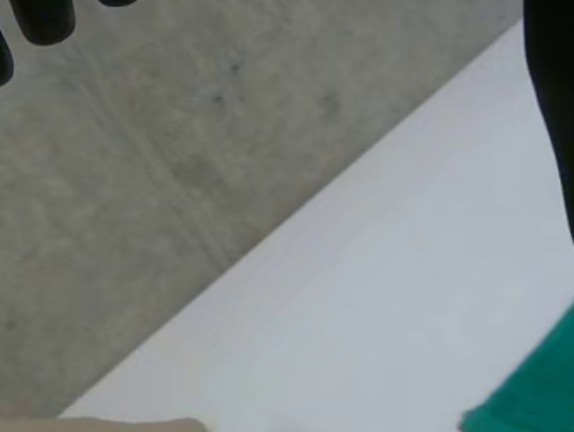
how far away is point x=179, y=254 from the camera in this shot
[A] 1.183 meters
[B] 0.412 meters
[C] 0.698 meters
[C]
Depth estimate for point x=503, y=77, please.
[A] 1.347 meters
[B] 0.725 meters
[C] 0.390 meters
[B]
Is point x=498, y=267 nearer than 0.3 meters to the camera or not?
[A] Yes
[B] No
[B]
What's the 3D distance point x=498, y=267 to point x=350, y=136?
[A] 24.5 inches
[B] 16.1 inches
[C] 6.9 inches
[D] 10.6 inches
[B]
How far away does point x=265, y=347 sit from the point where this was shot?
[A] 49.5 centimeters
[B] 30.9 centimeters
[A]
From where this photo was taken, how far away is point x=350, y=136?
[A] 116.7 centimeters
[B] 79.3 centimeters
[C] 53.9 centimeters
[B]
